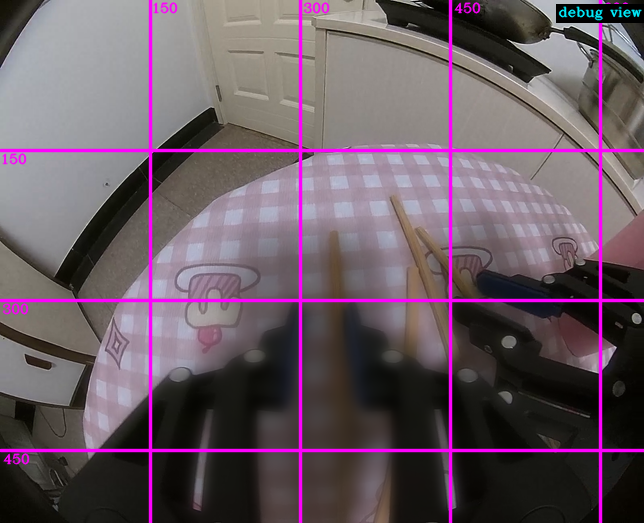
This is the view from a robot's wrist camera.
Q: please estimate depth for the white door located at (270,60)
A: 85.0 cm from the camera.
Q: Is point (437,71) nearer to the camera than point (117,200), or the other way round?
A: Point (437,71) sits closer.
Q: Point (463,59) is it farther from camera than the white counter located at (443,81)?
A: no
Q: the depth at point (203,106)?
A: Looks like 119.4 cm.
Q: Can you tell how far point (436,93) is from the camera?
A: Approximately 27.6 cm.
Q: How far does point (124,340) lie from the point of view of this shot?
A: Maybe 11.0 cm.
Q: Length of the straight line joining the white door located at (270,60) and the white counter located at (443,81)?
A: About 93.5 cm.
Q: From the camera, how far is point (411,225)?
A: 15.5 cm or so.
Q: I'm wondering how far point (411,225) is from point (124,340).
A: Around 20.1 cm.
